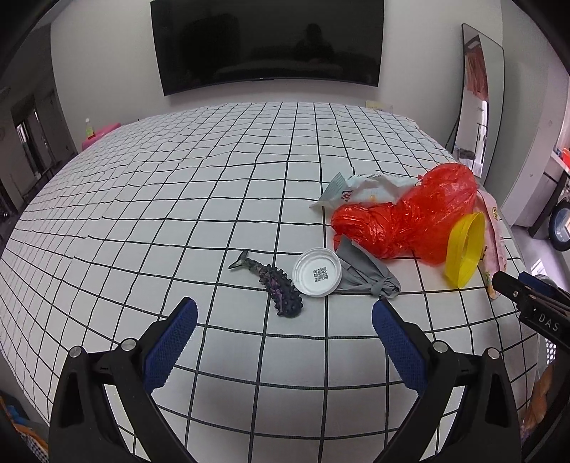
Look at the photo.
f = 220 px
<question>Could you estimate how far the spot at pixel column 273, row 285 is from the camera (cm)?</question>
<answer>16.6 centimeters</answer>
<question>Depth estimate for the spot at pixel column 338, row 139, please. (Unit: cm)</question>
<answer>36.6 centimeters</answer>
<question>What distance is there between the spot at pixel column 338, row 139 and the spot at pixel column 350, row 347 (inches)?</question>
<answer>13.7 inches</answer>
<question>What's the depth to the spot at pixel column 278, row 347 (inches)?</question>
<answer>5.6 inches</answer>
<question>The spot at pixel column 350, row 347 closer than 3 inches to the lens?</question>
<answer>No</answer>
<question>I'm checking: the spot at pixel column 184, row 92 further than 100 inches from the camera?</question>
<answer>No</answer>
